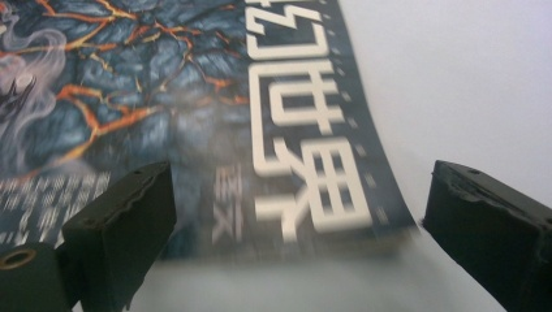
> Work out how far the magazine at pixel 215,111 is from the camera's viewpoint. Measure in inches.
5.2 in
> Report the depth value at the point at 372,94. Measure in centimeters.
13.8 cm
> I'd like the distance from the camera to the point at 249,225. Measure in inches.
3.8 in
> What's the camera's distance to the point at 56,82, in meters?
0.127 m
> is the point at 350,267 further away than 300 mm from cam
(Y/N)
N
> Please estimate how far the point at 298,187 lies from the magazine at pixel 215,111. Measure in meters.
0.053 m
